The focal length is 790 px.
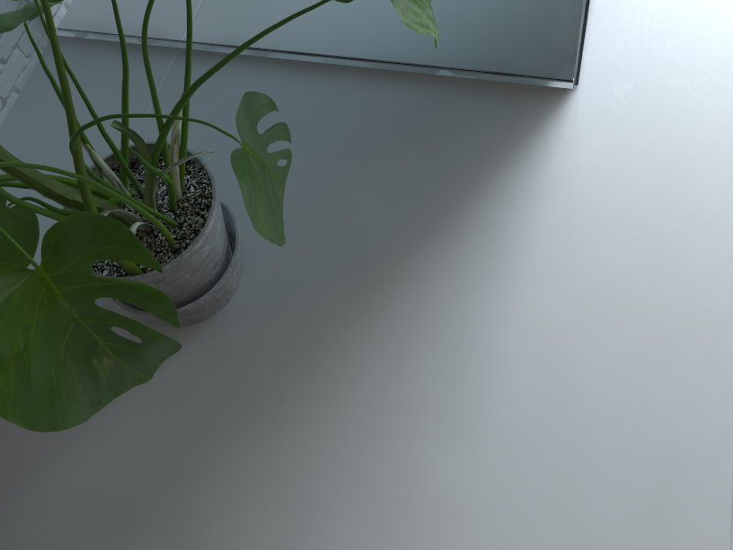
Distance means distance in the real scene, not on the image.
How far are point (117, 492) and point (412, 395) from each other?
0.59 meters

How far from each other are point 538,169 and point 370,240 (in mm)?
398

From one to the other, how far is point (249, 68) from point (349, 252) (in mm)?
605

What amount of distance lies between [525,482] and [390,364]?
33cm

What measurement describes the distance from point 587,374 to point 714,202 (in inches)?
18.1

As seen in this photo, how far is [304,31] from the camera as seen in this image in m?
1.85

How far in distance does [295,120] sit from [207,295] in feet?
1.73

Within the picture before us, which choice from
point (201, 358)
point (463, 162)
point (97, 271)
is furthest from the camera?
point (463, 162)

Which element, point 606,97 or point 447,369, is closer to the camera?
point 447,369

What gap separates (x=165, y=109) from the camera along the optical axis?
1.95m

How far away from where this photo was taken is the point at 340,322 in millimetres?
1629

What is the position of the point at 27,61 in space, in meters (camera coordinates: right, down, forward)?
(-0.90, -0.56, 2.05)

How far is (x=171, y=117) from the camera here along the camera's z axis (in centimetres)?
105

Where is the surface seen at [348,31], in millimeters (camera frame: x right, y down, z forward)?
(-41, -568, 1819)

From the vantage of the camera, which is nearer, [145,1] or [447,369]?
[447,369]

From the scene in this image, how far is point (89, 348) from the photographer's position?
87cm

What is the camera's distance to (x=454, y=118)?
5.94 ft

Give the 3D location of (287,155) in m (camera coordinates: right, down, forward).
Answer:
(-0.12, -0.18, 1.20)

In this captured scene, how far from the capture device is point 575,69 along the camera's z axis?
71.8 inches

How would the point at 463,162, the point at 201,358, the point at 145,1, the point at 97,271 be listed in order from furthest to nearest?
the point at 145,1
the point at 463,162
the point at 201,358
the point at 97,271

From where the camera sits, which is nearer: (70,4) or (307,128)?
(307,128)

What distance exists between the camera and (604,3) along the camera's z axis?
190 cm

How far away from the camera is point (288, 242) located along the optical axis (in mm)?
1728
